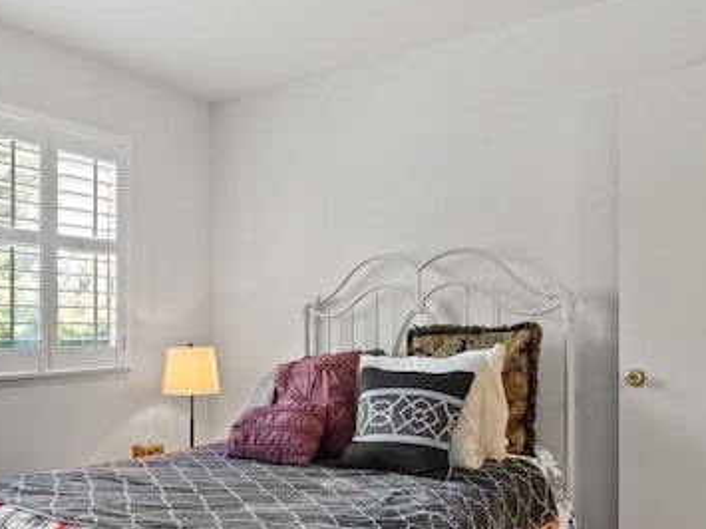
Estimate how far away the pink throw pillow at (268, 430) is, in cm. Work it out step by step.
Edges: (229, 431), (323, 436)
Real span: about 37.2 cm
Span in the image = sqrt((323 - 229)^2 + (436 - 431)^2) = 94 px
Focal length: about 710 px
Depth = focal length * real span / span in the image = 710 * 37.2 / 94 = 281.0 cm
